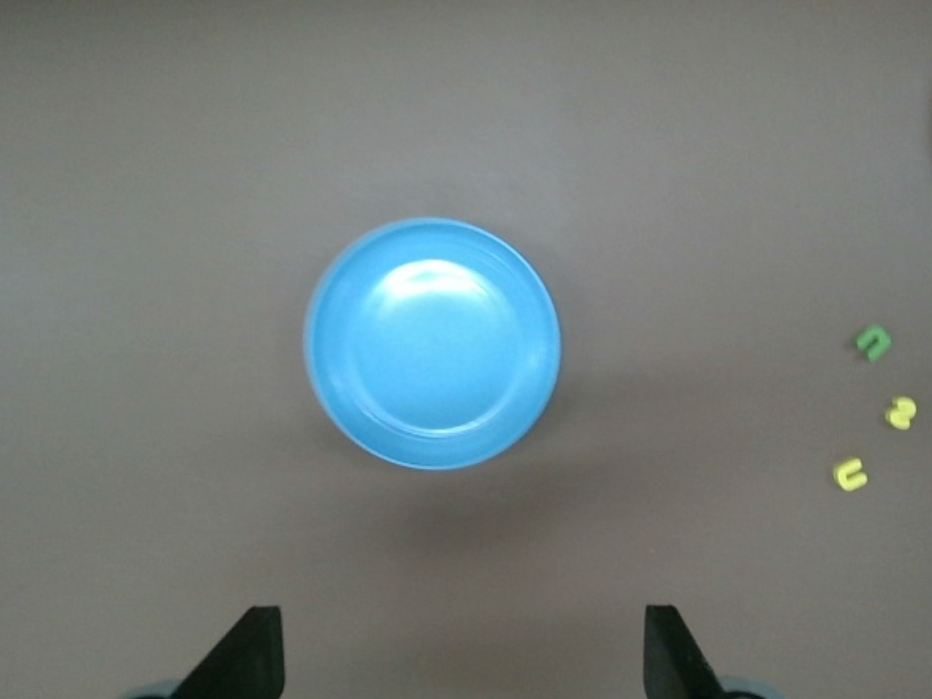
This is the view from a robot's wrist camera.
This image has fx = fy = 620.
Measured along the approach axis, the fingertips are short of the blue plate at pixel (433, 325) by 34.0 centimeters.
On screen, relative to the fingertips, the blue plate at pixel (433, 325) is higher.
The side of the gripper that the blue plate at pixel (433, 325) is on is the left.
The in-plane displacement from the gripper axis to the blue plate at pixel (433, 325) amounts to 4.7 centimeters left and 8.2 centimeters up.
